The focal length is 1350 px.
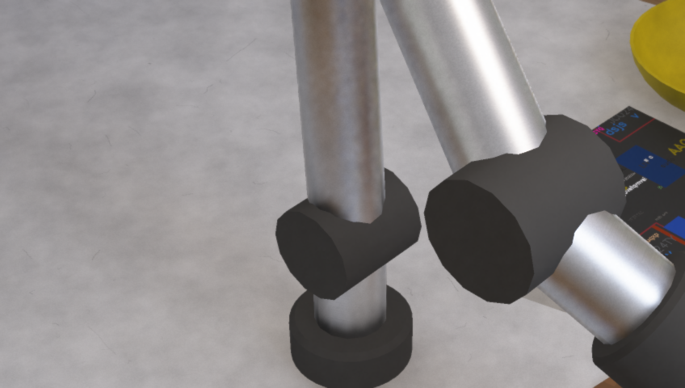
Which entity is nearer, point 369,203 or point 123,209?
point 369,203

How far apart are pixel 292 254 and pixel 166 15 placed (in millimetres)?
506

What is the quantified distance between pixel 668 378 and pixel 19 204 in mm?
620

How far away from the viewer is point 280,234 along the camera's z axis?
86.0 cm

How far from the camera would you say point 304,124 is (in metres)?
0.81

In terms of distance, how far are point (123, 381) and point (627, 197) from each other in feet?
1.33

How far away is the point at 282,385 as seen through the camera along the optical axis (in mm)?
906

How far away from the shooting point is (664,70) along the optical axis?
1.18 metres

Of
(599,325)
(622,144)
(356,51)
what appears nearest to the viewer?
(599,325)

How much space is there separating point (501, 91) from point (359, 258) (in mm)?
244

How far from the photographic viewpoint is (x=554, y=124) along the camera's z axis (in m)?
0.62

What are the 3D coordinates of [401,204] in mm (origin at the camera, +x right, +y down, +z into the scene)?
(37, 7, 853)

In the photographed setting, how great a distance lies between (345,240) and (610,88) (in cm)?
44.3

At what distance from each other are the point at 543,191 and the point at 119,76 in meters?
0.70

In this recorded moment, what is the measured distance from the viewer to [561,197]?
0.59m

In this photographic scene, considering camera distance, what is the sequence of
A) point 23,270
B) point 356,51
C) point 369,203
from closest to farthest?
point 356,51 → point 369,203 → point 23,270

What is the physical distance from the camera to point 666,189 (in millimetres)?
1041

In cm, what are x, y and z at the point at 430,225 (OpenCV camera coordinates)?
(4.0, 1.4, 62.4)

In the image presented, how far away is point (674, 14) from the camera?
3.969ft

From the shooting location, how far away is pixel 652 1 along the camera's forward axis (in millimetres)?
2909

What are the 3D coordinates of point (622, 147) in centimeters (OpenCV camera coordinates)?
(22.5, -3.7, 108.6)

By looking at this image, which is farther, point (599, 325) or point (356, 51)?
point (356, 51)

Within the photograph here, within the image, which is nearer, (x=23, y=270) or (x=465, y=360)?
(x=465, y=360)
